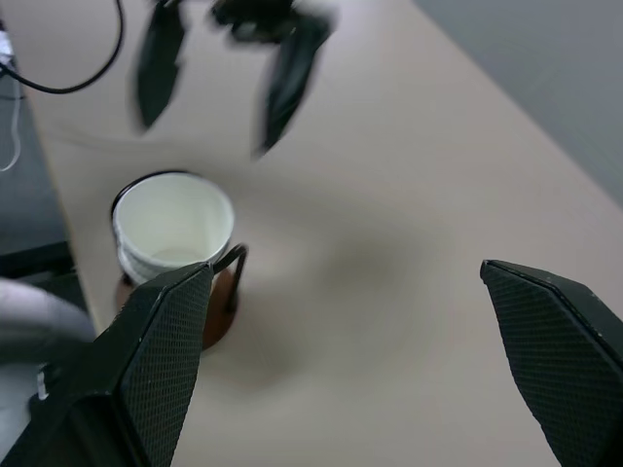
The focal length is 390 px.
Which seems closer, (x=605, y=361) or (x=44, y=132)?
(x=605, y=361)

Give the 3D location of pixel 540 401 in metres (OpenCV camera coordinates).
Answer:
(0.048, 0.034, 0.078)

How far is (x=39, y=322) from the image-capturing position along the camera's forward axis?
0.542 m

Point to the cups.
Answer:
(173, 223)

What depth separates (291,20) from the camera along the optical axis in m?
0.195

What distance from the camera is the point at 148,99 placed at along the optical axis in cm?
22.0

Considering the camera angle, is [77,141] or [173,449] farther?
[77,141]

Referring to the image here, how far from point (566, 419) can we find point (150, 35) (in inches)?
9.86

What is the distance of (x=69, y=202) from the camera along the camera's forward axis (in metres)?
0.367

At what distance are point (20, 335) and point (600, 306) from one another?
0.639 meters

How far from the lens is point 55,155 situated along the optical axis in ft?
1.283

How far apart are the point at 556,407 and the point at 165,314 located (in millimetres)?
76

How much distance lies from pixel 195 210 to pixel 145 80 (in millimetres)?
94

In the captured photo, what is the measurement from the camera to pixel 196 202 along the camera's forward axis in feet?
0.908

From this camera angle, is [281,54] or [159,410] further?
[281,54]

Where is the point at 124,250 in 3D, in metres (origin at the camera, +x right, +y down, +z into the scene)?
(-0.116, 0.010, 0.245)

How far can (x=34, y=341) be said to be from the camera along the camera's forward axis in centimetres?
53.9

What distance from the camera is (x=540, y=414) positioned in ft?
0.257
